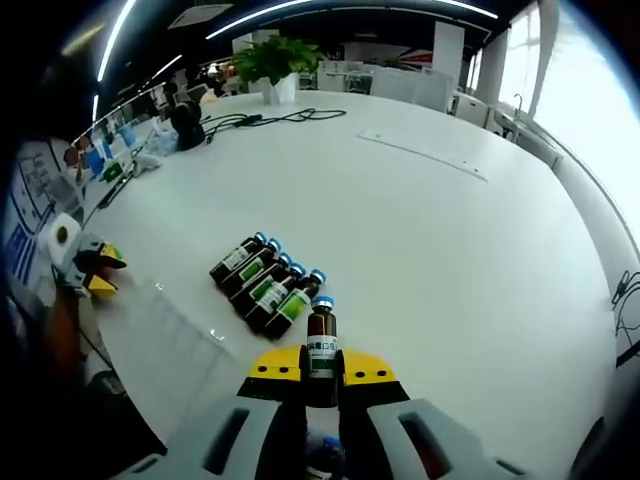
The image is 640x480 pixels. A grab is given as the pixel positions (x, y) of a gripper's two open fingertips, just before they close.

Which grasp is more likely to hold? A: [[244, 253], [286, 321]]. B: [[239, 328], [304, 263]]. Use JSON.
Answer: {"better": "B", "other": "too_narrow"}

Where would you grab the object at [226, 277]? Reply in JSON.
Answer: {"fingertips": [[228, 319], [296, 254]]}

